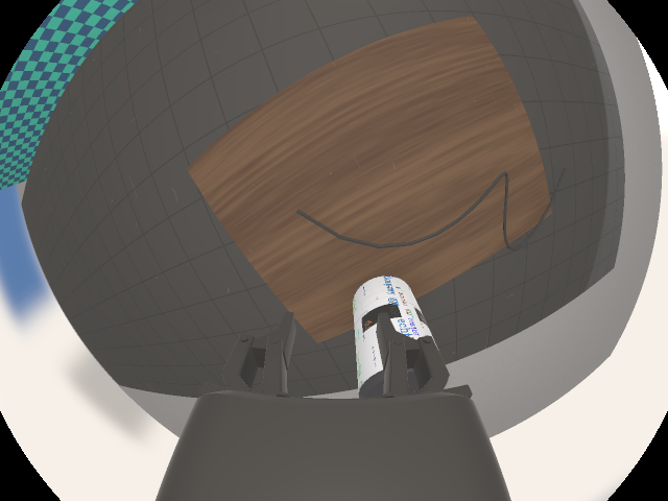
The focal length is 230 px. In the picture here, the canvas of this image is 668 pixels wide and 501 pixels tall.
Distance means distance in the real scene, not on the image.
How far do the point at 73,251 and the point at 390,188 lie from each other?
1.858 ft

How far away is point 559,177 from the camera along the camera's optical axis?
17.9cm

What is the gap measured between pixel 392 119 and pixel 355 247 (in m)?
0.126

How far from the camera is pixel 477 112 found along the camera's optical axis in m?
0.166

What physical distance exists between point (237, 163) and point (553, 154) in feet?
1.178

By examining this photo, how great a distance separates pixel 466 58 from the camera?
144 millimetres

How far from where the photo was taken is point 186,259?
235 millimetres

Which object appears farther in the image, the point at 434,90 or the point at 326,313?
the point at 326,313

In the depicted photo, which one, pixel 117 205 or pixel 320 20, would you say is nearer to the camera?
pixel 320 20

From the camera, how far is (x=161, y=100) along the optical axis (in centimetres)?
16.3

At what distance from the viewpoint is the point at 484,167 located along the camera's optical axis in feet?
0.612

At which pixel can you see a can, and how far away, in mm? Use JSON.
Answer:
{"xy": [403, 318], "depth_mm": 166}

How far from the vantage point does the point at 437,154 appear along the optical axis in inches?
7.33

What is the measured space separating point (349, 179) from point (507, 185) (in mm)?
170

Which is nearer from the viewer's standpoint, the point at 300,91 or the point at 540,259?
the point at 300,91

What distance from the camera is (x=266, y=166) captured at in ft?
0.641

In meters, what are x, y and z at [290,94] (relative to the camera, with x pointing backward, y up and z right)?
(-0.169, 0.138, -0.038)

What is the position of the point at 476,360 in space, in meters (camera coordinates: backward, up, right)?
(-1.434, -0.870, 1.125)
